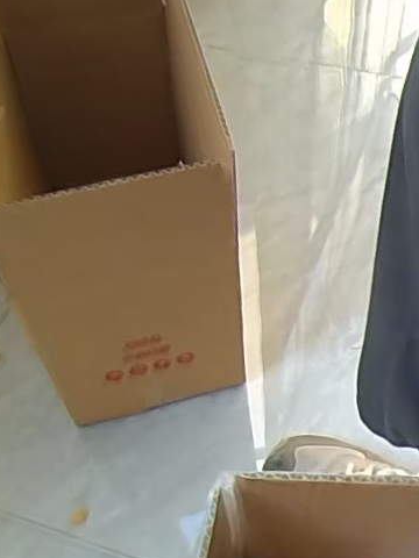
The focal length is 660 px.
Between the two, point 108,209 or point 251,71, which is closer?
point 108,209

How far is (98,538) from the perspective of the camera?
0.635 meters

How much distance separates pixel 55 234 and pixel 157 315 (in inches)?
6.02

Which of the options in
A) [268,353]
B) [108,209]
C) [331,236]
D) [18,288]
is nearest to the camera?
[108,209]

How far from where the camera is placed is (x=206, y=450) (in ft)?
2.200

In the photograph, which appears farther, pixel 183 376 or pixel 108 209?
pixel 183 376

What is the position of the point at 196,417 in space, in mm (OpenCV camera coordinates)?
(-14, 148, 696)

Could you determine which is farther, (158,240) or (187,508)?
(187,508)

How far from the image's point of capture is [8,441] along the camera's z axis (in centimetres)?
70.9

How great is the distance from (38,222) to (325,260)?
488 mm

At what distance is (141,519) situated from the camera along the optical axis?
64.3cm

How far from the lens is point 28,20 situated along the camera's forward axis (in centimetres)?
75.0

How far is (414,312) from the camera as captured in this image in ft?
1.362

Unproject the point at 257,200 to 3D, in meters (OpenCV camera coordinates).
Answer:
(0.066, -0.106, 0.914)

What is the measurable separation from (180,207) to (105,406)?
0.925 ft

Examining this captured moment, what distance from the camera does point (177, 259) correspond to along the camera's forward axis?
0.536 metres

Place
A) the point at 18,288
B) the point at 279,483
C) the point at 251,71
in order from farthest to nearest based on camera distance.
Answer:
the point at 251,71 > the point at 18,288 > the point at 279,483

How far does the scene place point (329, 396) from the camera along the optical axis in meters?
0.708

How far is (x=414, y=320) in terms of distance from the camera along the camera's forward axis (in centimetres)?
41.8

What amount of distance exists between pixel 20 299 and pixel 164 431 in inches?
9.57

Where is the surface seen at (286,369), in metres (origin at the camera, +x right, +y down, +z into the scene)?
(0.089, 0.104, 0.751)

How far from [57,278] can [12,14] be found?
37.7 centimetres

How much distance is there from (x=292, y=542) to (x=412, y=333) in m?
0.154
